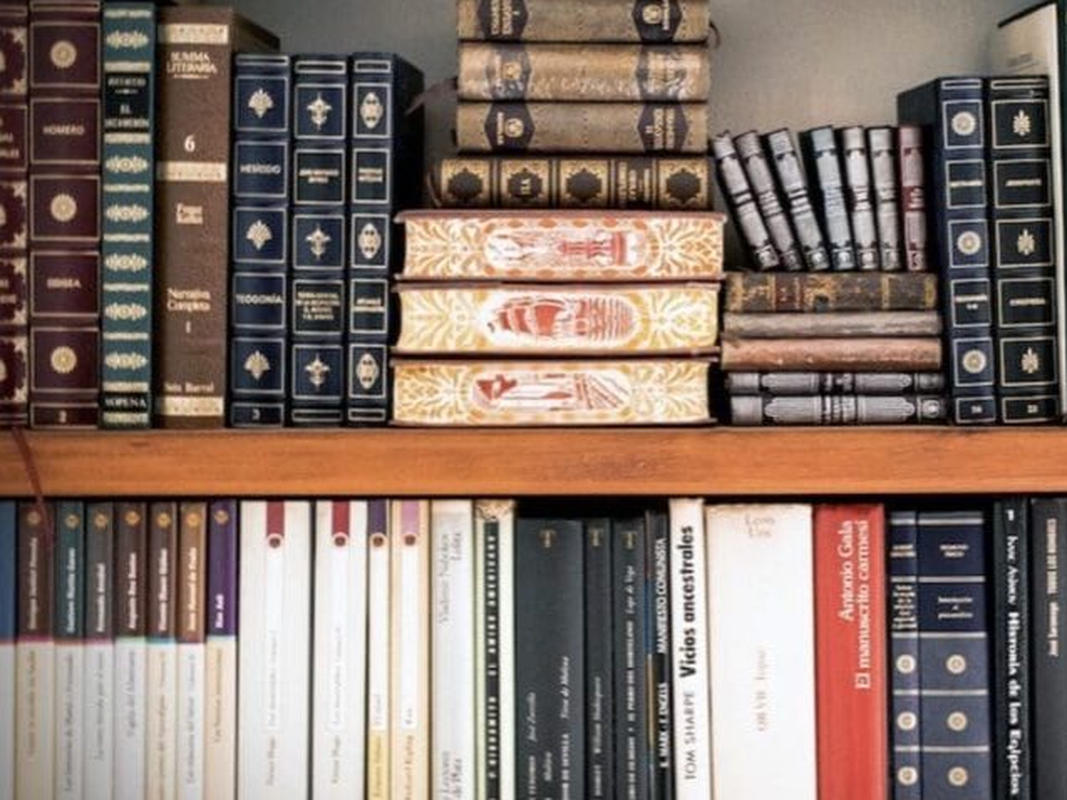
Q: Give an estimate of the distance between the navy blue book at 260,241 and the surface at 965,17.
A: 46.9 centimetres.
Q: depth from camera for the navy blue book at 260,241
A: 120.9 centimetres.
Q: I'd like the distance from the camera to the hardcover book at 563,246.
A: 120.0 centimetres.
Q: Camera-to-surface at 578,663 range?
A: 119.8 centimetres.
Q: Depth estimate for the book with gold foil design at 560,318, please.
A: 119.8 centimetres.
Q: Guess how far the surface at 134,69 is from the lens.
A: 119.6 centimetres.
